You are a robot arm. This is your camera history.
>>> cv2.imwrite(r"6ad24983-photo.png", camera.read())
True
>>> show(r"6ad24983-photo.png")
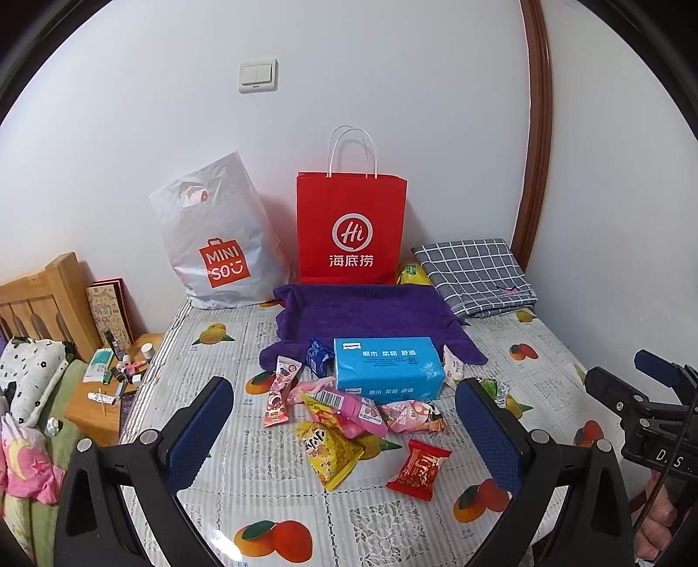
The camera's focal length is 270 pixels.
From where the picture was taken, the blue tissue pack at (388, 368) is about 35.3 cm away.
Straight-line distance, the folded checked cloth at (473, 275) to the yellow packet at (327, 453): 57.9 cm.
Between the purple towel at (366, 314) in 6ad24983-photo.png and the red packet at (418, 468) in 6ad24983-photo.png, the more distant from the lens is the purple towel.
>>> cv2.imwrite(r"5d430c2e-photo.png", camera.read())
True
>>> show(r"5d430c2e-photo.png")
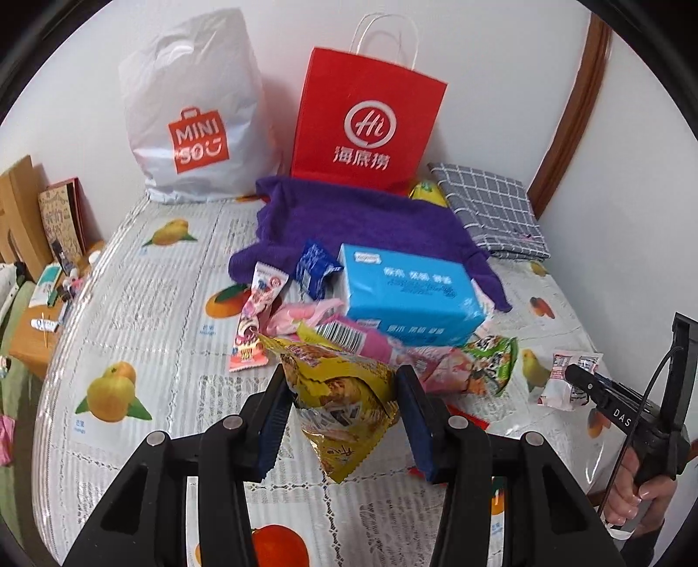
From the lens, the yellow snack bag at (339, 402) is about 9.4 cm away.
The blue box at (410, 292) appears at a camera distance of 24.8 cm.
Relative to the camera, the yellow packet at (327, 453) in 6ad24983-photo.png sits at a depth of 25.9 cm.
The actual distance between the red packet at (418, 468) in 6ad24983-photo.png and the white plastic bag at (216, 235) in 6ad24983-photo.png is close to 49.9 cm.
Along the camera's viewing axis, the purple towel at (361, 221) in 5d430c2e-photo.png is 42.3 cm out.
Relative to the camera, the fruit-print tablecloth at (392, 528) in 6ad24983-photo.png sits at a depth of 21.2 cm.
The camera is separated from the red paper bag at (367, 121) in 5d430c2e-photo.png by 35.6 cm.
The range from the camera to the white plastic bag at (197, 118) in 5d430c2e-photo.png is 27.0 cm.
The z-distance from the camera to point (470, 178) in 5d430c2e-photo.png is 52.1 cm.
